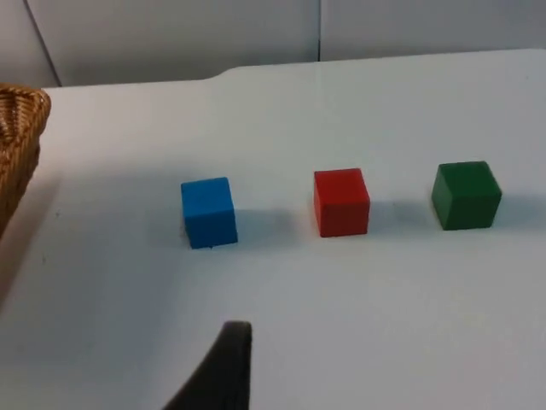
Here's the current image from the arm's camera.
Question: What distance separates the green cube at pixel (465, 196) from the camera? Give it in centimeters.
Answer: 50

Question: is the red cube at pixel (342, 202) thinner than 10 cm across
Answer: Yep

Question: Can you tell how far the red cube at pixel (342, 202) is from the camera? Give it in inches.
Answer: 20

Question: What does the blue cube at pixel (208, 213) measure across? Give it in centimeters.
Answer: 5

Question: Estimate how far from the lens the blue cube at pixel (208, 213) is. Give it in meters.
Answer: 0.50

